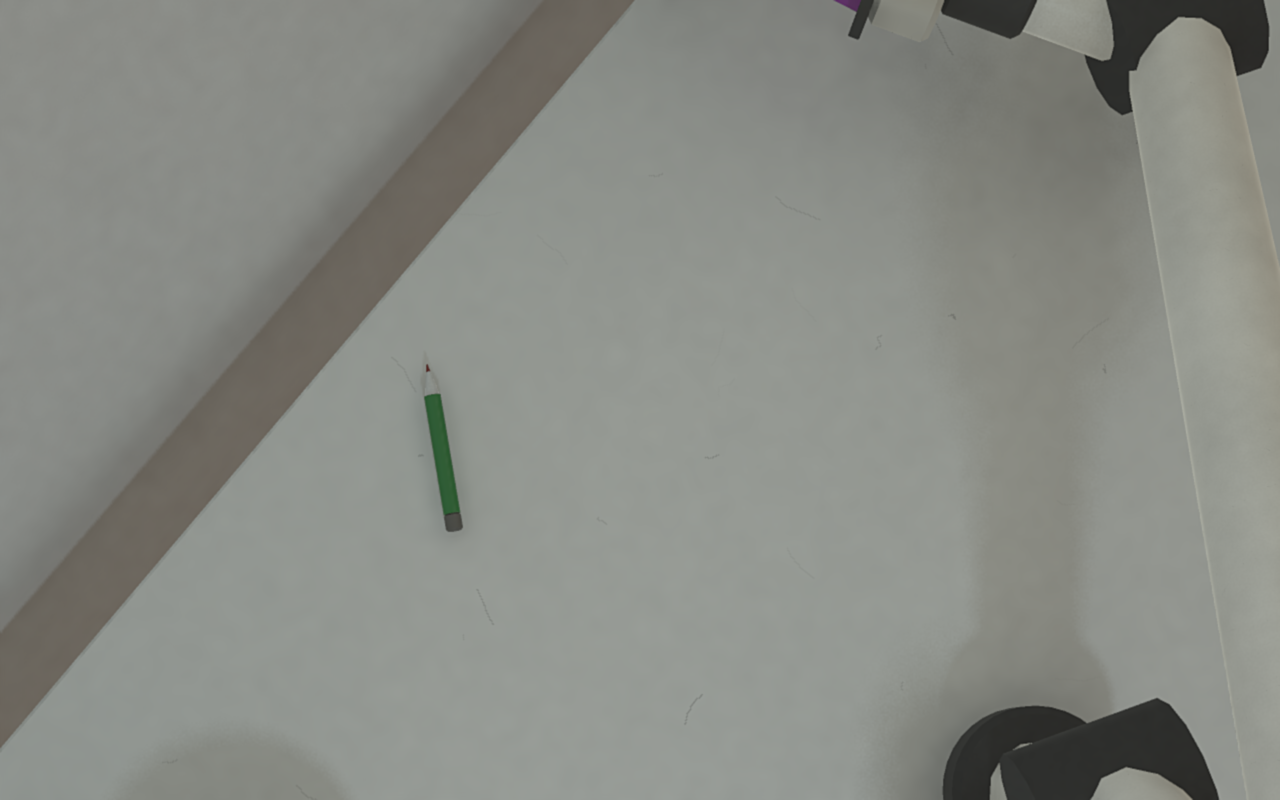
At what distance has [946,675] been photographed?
937 mm

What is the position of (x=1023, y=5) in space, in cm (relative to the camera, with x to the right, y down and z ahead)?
(18.6, -19.2, 89.7)

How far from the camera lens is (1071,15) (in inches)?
35.46

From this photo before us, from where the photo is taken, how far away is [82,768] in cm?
92.4

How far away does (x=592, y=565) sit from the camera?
3.102 ft

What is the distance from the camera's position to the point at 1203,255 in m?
0.784

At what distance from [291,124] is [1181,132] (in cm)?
40.5

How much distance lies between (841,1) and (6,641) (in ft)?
1.814

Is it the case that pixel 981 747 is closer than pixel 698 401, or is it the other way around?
pixel 981 747

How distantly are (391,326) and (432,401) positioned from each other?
49mm

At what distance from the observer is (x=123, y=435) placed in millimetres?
931

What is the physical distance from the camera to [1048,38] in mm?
921

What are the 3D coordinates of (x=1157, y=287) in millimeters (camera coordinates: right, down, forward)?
(274, -59, 976)

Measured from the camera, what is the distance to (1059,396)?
37.97 inches

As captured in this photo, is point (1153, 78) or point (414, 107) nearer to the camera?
point (1153, 78)

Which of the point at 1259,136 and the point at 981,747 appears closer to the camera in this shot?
the point at 981,747

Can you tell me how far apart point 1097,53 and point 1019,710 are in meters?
0.326

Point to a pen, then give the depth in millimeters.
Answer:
[442, 455], 946 millimeters
